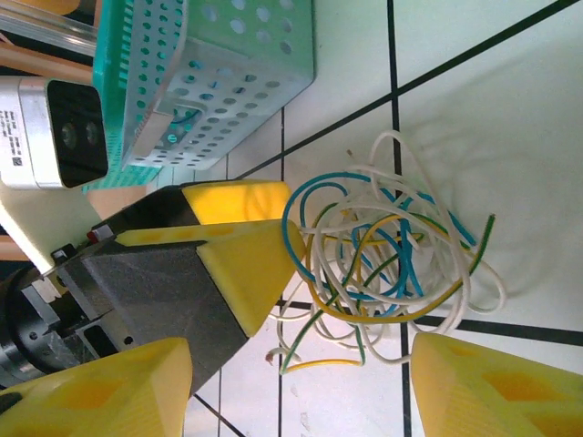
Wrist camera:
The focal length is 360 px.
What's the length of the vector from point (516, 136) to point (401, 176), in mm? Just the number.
48
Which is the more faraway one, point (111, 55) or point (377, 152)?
point (111, 55)
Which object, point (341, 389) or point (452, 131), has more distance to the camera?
point (341, 389)
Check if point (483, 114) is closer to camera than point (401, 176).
yes
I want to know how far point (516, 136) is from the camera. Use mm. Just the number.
118
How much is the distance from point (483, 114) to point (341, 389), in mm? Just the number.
139
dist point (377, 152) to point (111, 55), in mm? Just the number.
306
